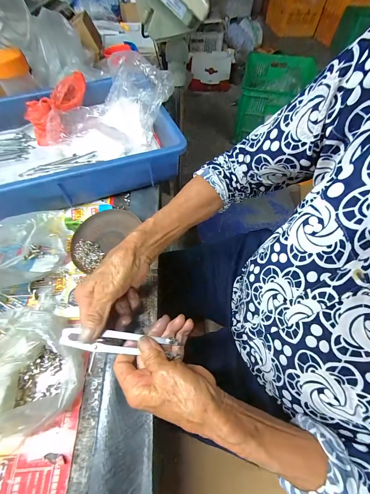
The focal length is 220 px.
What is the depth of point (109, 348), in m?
0.23
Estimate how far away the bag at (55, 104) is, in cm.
45.5
